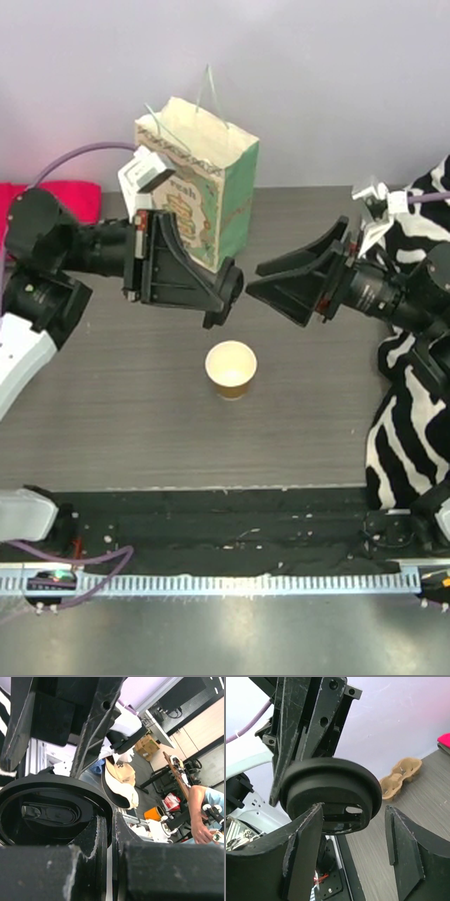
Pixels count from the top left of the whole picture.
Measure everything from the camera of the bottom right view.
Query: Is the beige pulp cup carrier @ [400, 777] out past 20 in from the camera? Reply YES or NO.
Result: YES
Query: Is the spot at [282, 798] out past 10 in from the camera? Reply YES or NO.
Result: NO
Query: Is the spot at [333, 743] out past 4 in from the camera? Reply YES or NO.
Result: YES
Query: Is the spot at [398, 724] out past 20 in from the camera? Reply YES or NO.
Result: YES
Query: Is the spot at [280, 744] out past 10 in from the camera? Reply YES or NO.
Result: NO
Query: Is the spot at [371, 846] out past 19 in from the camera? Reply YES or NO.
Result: YES
